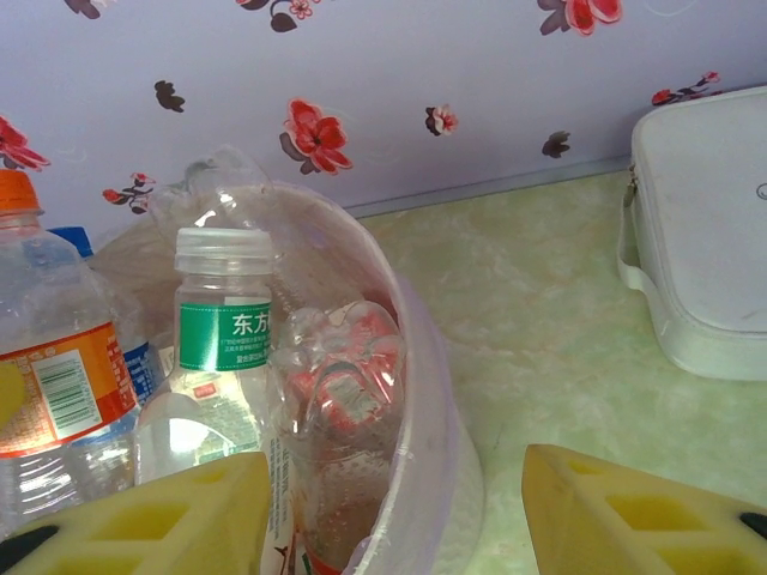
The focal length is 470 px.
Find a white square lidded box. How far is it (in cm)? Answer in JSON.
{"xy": [707, 240], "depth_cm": 37.8}
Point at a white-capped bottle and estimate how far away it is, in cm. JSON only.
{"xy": [224, 310], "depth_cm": 19.0}
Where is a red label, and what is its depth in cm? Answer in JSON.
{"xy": [342, 383], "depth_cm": 24.3}
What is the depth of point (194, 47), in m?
0.486
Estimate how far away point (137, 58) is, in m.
0.500
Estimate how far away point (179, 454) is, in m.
0.187
